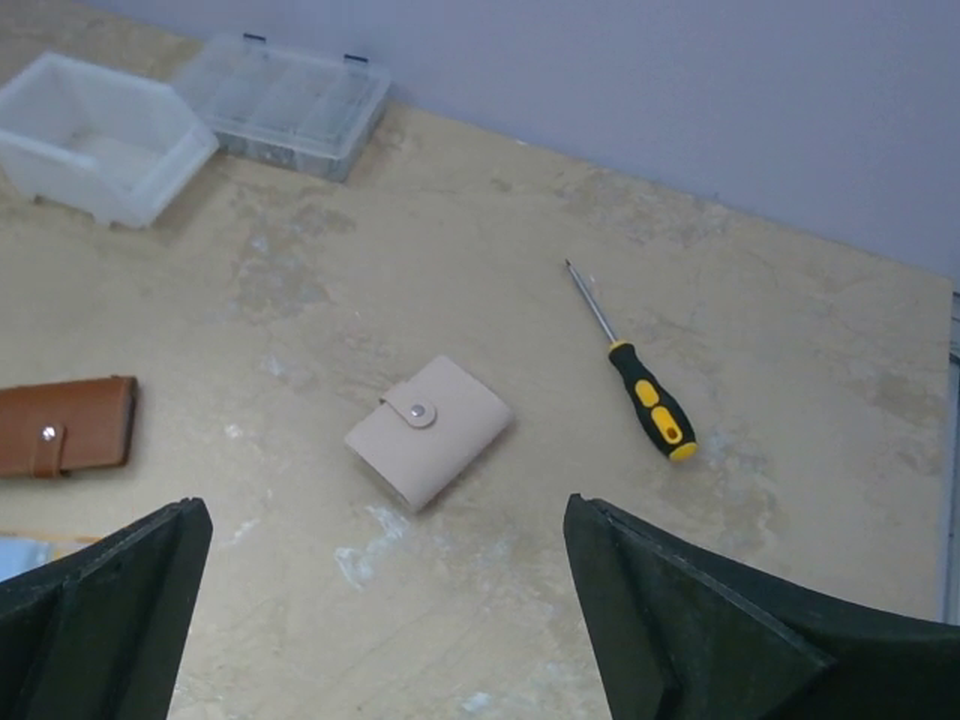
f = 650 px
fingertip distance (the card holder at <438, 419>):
33 cm
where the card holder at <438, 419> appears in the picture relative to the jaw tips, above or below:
above
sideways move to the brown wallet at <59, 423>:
left: 24 cm
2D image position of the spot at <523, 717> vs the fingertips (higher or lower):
lower
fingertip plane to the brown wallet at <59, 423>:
24 cm
